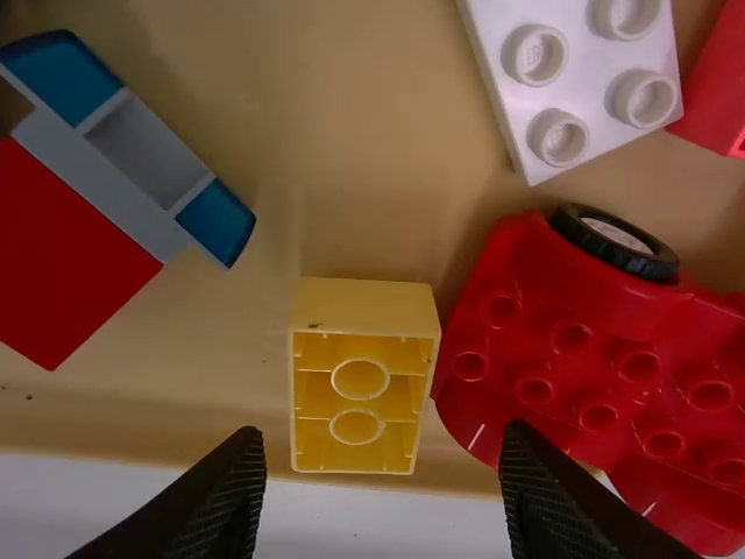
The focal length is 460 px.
<question>xyz of the red vehicle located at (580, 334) relative to the camera, in cm, axes x right, y down, z forward.</question>
<answer>[4.3, 1.1, 10.0]</answer>
